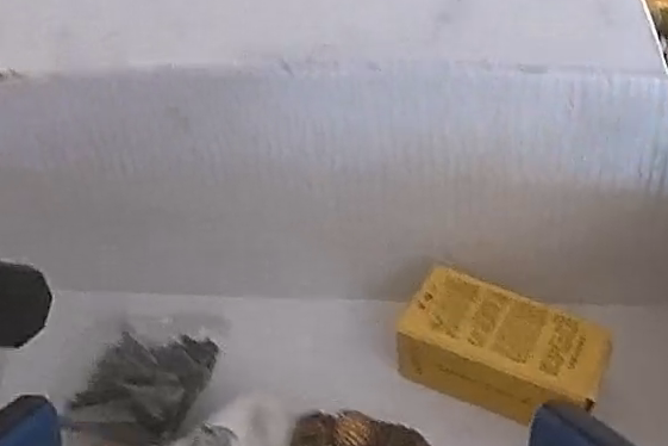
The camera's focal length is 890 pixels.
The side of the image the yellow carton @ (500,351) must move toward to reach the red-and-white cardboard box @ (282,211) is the left.
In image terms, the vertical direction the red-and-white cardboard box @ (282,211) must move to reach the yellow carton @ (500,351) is down.
